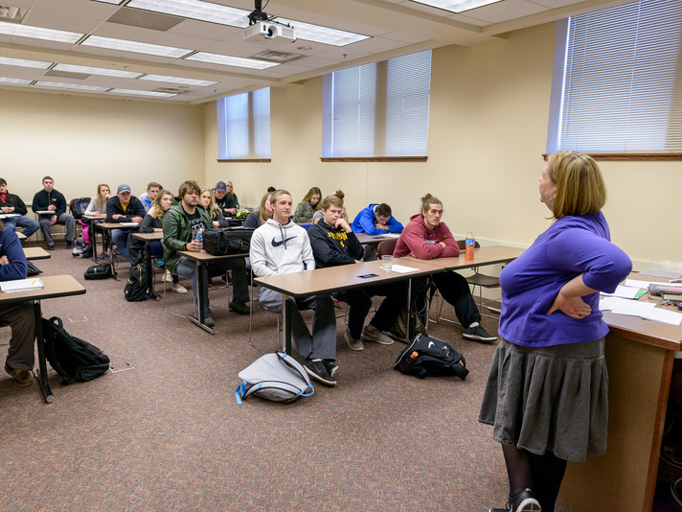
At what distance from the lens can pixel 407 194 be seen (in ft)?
22.6

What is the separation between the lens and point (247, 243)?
15.4 ft

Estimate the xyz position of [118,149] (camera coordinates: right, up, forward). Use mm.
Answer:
(-4996, 2393, 10878)

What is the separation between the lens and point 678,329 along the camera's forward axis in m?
2.07

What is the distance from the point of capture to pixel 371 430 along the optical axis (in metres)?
2.89

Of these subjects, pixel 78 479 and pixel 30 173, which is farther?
pixel 30 173

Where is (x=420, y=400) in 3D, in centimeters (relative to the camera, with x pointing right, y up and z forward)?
(53, -97, 330)

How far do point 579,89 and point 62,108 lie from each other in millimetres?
9847

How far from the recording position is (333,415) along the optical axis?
3.05m

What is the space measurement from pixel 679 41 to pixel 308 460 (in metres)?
4.72

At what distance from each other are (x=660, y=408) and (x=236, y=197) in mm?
8732

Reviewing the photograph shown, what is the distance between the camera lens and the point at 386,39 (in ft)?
19.2

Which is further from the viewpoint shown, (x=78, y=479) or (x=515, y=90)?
(x=515, y=90)

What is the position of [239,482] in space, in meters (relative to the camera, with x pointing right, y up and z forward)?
(-0.49, -1.10, 2.36)

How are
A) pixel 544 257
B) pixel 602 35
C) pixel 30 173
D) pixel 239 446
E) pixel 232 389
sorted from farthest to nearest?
1. pixel 30 173
2. pixel 602 35
3. pixel 232 389
4. pixel 239 446
5. pixel 544 257

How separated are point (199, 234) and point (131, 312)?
1125 millimetres

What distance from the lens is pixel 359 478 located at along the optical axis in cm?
242

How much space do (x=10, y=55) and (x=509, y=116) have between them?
642 cm

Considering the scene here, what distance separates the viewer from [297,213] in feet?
23.8

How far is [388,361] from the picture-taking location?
395cm

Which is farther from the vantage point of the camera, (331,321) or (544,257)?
(331,321)

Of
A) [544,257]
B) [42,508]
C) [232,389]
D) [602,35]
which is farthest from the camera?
[602,35]

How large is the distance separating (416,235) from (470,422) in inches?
74.6
